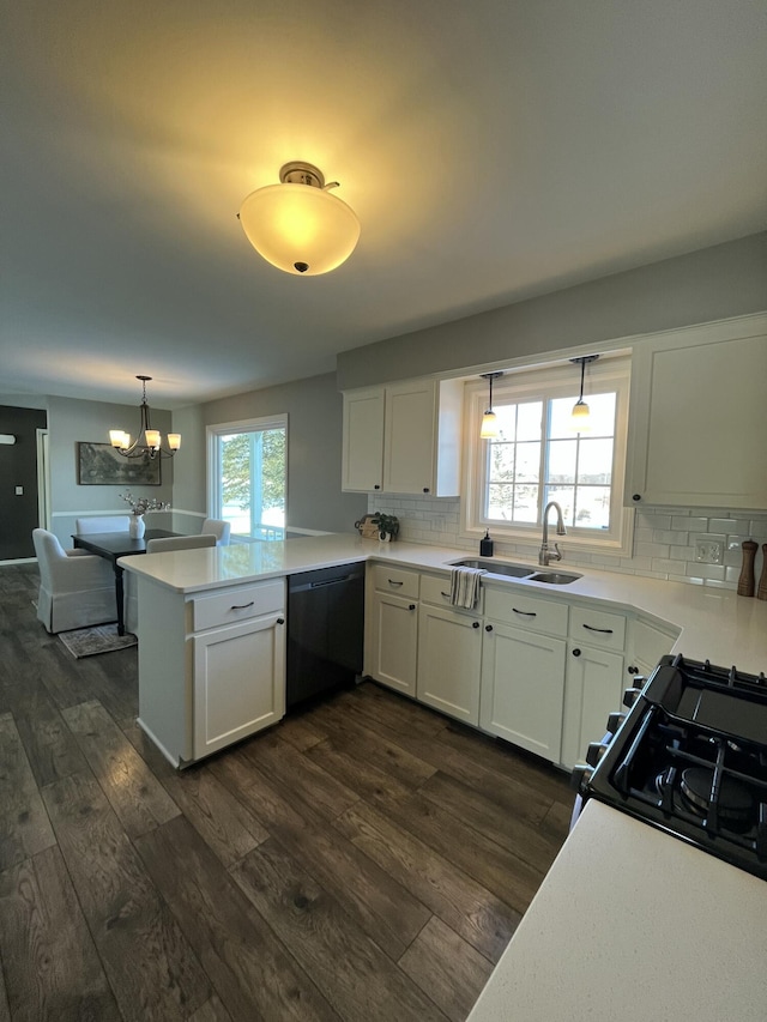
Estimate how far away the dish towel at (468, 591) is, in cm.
223.9
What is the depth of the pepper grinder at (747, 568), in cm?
185.4
